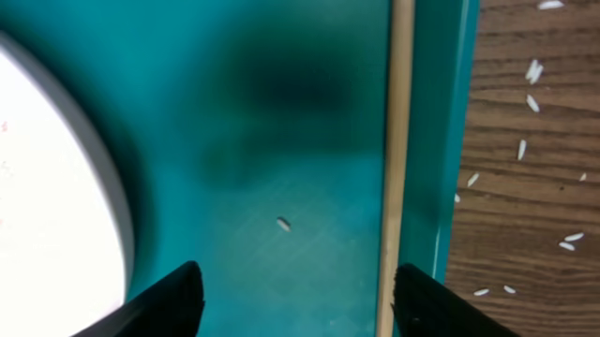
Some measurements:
### How close are the fingertips to the teal tray at (228, 89), distance-wise? [inches] Round it. Write numbers in words.
three inches

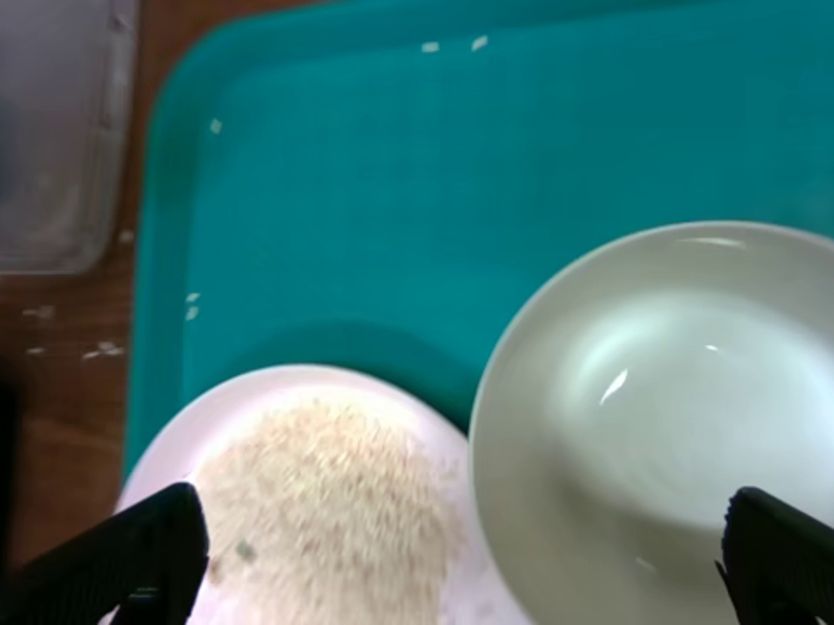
### How close are the fingertips to the teal tray at (407, 146), distance-wise? [inches] Round it. Write numbers in words.
six inches

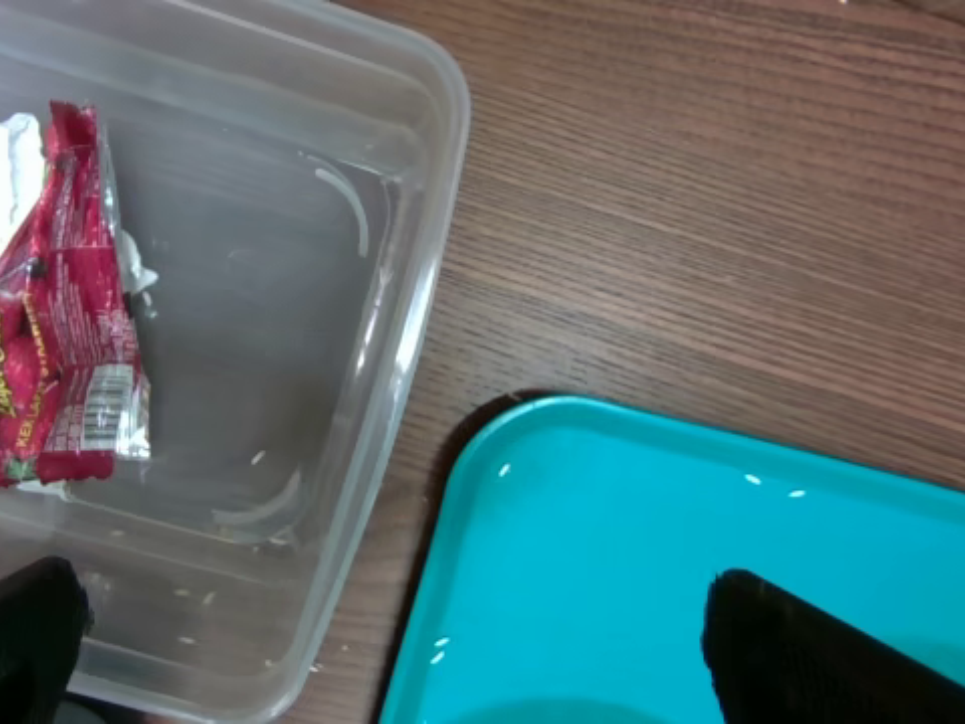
### How close are the fingertips to the red wrapper, distance-wise? [inches] Round it. Write numbers in words.
seven inches

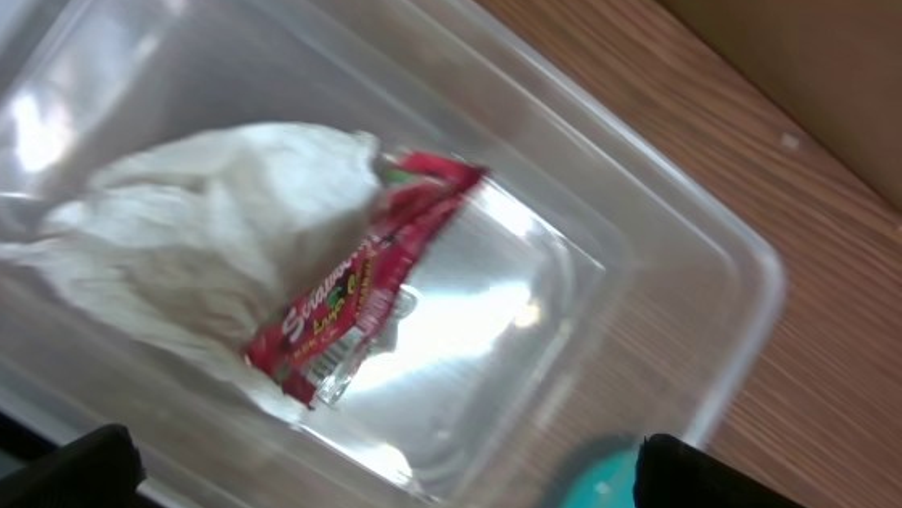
### How close are the fingertips to the red wrapper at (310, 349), distance-wise? [inches] Round it. Write numbers in words.
five inches

